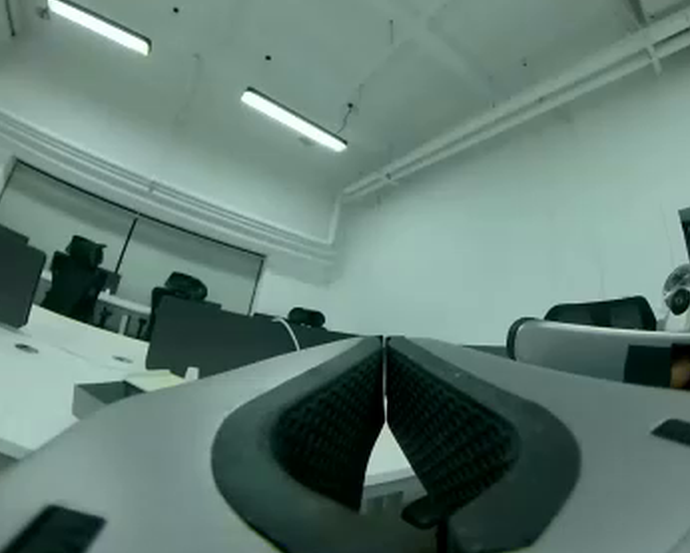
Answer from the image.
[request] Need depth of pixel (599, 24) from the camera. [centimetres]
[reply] 137.1 centimetres
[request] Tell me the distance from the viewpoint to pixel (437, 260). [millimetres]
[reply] 2956 millimetres
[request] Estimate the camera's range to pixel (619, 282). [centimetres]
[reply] 155.5 centimetres
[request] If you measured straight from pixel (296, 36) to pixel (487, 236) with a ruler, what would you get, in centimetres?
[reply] 263.2 centimetres
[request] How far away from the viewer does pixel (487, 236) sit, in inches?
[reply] 99.1 inches
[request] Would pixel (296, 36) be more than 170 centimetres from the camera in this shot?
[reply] Yes
